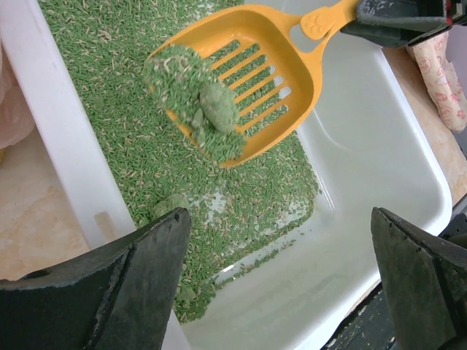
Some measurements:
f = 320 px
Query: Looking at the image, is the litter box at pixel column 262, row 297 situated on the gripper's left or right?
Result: Confirmed: left.
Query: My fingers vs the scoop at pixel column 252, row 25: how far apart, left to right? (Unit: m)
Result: It comes to 0.021 metres left.
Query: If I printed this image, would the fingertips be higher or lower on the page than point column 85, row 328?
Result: In the image, the fingertips appear higher than point column 85, row 328.
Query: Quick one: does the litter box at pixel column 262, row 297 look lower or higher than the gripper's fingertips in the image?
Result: In the image, the litter box at pixel column 262, row 297 appears lower than the gripper's fingertips.
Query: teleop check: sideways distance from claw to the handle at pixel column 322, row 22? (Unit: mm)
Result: Estimate: 33 millimetres right.
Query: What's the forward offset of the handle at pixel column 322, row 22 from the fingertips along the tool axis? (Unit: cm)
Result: That'd be 16.4 centimetres.
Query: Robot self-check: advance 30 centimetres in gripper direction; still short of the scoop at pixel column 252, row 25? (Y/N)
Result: N
